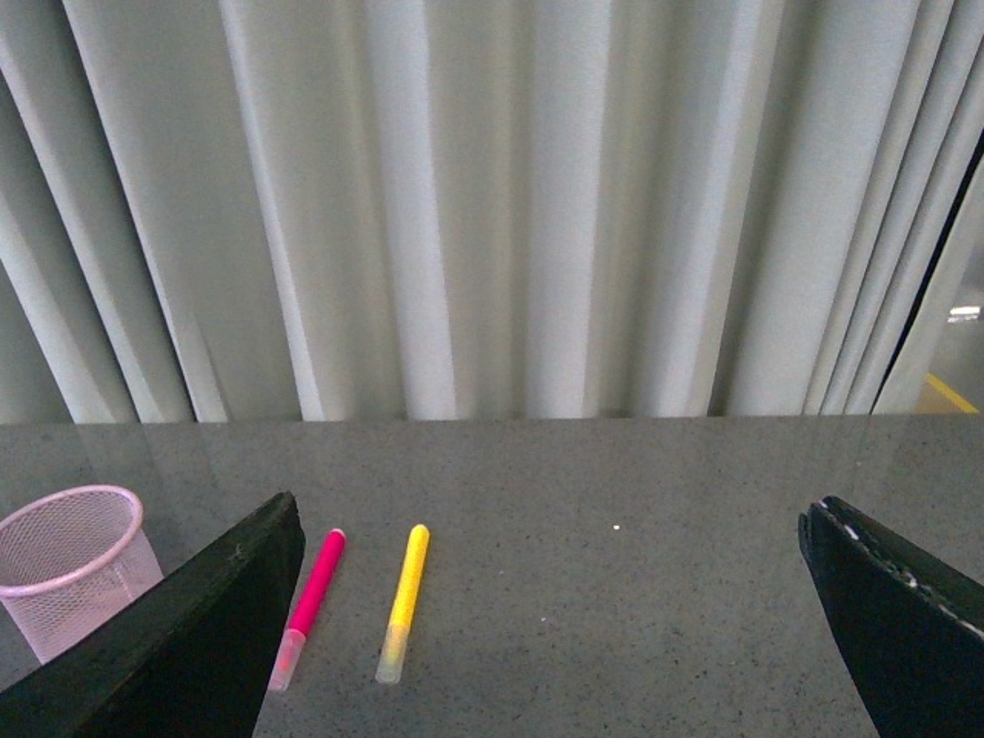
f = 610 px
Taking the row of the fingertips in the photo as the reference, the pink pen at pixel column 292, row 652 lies below it.
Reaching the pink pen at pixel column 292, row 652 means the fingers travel 5.6 inches left, 11.5 inches down and 7.1 inches forward.
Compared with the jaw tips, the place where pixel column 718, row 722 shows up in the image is lower.
